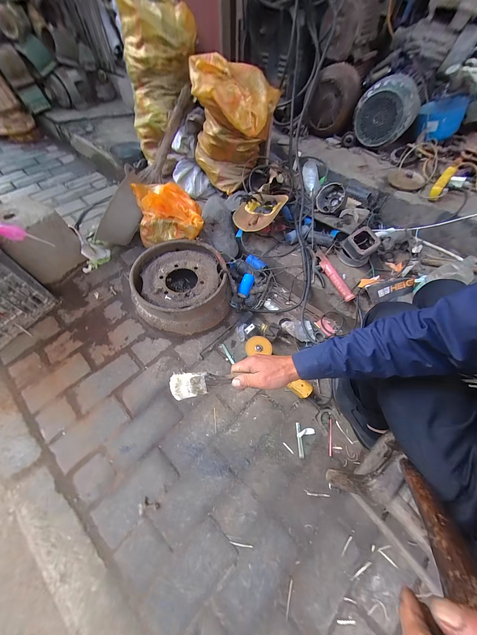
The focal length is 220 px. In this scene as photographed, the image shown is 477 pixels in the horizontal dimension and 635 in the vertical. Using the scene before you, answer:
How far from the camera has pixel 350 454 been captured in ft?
2.417

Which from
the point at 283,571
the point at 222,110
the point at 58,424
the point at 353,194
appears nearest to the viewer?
the point at 283,571

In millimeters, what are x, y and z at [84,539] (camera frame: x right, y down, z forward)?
(-436, 630, 623)

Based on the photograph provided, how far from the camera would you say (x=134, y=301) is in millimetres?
948

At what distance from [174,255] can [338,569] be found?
1.228m

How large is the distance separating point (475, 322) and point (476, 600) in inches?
10.49

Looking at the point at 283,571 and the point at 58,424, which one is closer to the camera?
the point at 283,571

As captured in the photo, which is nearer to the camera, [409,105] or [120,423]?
[120,423]

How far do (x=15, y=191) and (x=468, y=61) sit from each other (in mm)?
2773

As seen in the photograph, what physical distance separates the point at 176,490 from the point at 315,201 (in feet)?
4.138

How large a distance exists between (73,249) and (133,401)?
32.94 inches

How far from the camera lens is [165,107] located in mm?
1198

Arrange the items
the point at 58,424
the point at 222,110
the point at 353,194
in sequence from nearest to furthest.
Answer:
the point at 58,424 → the point at 222,110 → the point at 353,194

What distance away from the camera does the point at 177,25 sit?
3.691 ft

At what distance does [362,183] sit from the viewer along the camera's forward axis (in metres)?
1.057

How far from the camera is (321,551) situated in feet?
2.041

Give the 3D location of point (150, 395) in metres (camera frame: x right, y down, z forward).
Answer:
(-0.328, 0.288, 0.817)

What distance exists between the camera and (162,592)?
571mm

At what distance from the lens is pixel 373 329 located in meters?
0.372

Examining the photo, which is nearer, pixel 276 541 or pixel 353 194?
pixel 276 541

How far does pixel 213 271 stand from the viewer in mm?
1001

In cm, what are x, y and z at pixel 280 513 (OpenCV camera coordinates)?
(12.5, 58.6, 65.8)

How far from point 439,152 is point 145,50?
1511mm
